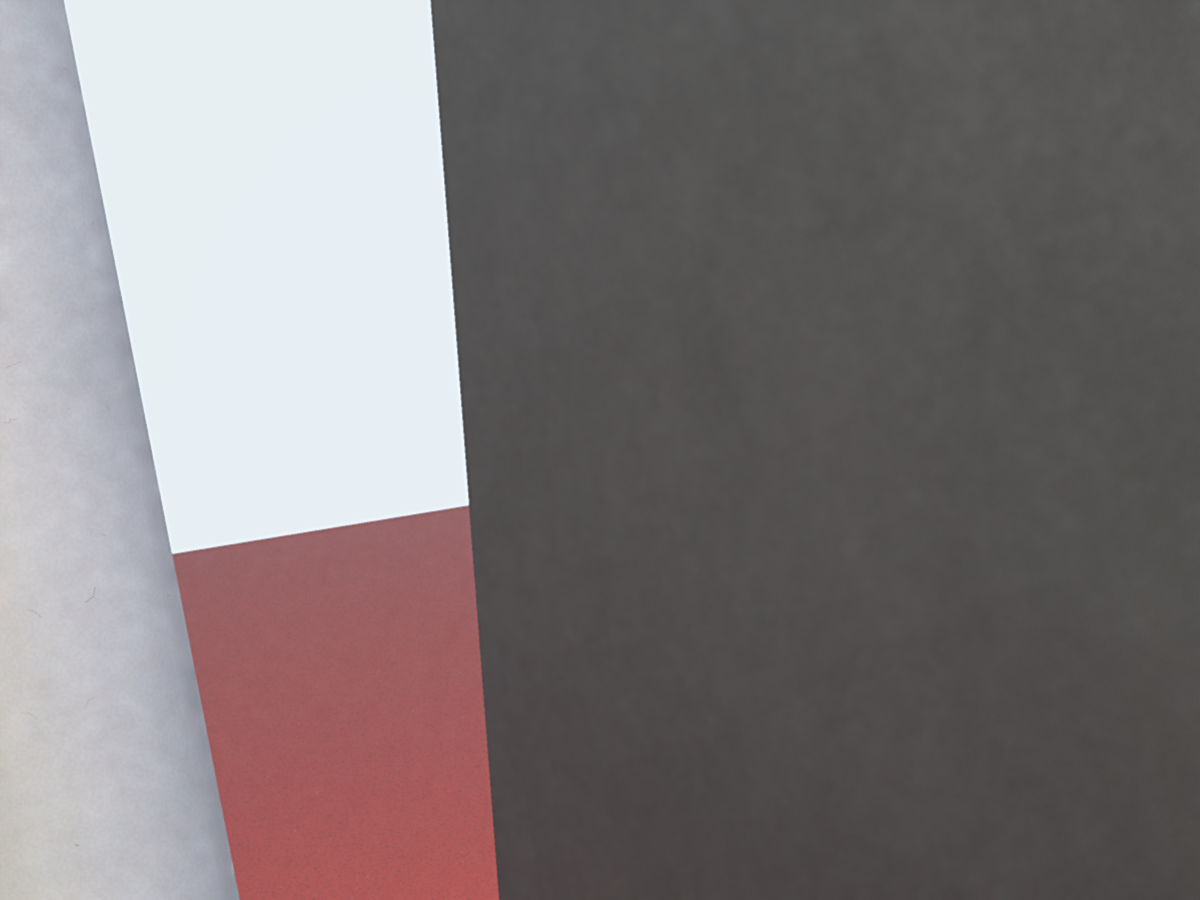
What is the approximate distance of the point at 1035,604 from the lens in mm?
556

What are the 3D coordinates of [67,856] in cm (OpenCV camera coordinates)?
(-10.7, 8.2, 35.6)

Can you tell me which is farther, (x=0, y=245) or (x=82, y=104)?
(x=82, y=104)

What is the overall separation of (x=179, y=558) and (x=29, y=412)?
4831 millimetres

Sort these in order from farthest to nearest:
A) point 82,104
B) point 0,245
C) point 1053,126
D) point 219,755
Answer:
point 219,755
point 1053,126
point 82,104
point 0,245

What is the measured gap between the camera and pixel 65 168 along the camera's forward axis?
1.177 feet

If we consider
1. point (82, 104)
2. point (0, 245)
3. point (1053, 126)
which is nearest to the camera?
point (0, 245)

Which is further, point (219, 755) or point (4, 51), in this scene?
point (219, 755)

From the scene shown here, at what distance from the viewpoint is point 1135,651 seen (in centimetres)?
51.9

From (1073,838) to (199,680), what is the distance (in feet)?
11.48

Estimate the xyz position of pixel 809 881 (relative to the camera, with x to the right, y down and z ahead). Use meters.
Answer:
(0.083, 0.171, 0.702)

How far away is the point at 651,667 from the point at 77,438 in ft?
1.55

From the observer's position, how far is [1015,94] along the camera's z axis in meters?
0.53

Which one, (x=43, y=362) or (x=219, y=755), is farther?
(x=219, y=755)

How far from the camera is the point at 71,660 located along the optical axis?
0.35m

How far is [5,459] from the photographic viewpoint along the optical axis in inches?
13.73

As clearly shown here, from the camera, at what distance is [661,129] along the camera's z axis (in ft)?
2.38

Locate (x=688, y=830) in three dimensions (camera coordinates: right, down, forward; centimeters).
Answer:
(3.9, 17.0, 78.9)

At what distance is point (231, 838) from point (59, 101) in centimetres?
276.9

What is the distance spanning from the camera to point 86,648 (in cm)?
35.6

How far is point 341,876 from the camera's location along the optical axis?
2.80 meters

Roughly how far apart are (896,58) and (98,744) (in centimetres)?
35.3

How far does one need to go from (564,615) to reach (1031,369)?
38.1 cm
